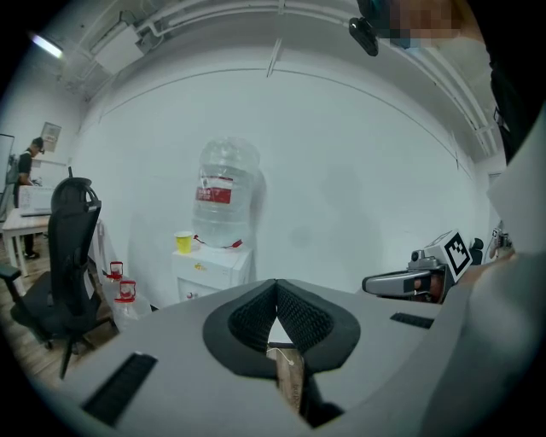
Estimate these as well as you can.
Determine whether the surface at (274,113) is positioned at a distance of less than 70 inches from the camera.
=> Yep
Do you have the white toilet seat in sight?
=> Nope
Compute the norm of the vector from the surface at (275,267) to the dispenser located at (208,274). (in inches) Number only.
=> 15.8
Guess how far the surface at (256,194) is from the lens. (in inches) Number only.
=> 28.2
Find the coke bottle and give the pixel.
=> Not visible
